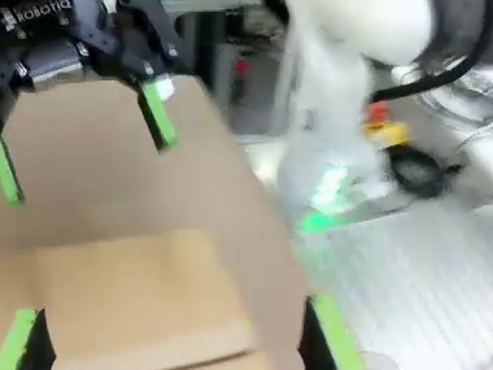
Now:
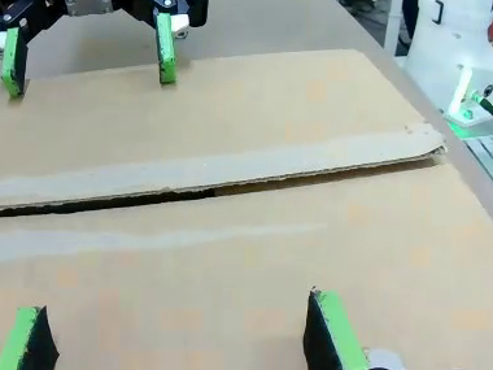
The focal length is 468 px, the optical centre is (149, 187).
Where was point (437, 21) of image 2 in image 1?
[308, 127]
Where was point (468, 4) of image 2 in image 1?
[339, 111]
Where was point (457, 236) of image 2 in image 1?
out of view
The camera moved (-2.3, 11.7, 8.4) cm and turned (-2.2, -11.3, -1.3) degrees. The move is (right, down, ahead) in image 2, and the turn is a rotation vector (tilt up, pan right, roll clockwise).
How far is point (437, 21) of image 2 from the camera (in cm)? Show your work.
Same point in image 1: (308, 127)
Lens distortion: too large to triangulate
Estimated depth: about 53.0 cm
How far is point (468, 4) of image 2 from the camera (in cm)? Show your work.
Same point in image 1: (339, 111)
Lens distortion: too large to triangulate
Estimated depth: about 49.2 cm
